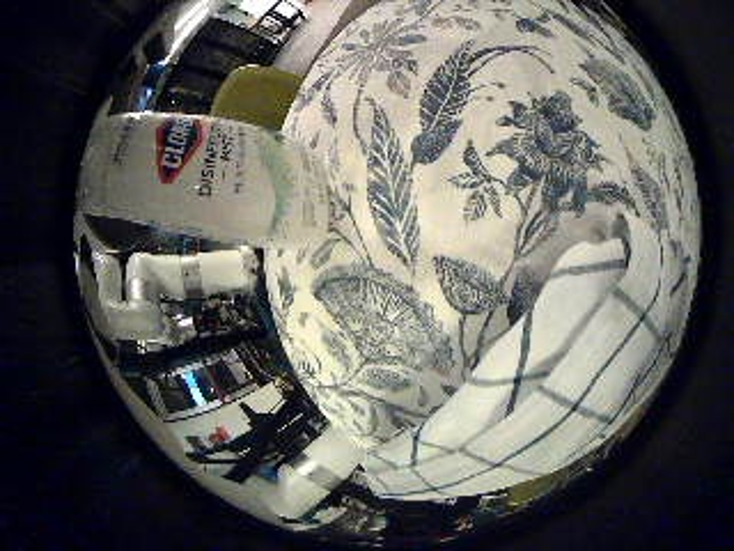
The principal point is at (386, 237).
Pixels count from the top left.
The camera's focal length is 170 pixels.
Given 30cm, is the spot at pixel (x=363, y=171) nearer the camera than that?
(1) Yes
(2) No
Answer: (1) Yes
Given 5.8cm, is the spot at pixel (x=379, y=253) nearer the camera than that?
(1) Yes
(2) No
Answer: (2) No
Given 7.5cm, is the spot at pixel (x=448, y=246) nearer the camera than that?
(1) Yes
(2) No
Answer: (2) No
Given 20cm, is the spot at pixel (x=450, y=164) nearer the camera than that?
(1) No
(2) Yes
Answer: (2) Yes
